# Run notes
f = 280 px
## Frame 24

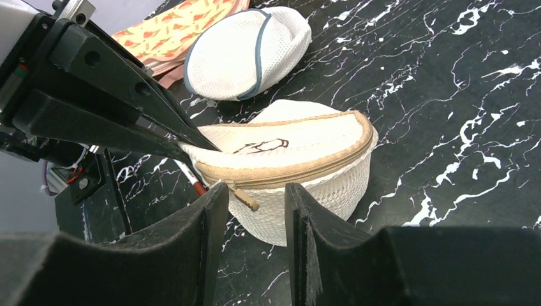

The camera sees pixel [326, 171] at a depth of 163 millimetres.
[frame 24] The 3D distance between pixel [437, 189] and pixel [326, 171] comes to 173 millimetres.
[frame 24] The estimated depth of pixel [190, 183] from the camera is 394 millimetres.
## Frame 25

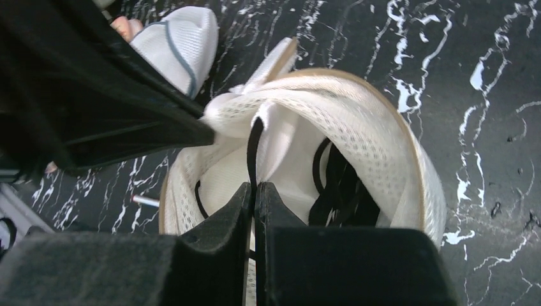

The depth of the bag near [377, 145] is 140 millimetres.
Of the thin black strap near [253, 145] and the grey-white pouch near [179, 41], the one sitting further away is the grey-white pouch.
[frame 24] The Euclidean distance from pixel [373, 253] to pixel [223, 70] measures 405 millimetres.
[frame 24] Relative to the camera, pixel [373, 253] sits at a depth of 40 millimetres.
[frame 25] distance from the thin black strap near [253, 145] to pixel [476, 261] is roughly 194 millimetres
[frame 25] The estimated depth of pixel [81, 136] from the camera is 137 millimetres.
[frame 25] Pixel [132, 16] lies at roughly 540 millimetres from the camera.
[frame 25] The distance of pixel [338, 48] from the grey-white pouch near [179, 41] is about 194 millimetres.
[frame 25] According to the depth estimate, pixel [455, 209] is 219 millimetres from the camera.
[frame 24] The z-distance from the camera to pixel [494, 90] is 289 millimetres.
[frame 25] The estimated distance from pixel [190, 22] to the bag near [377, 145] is 320 millimetres.
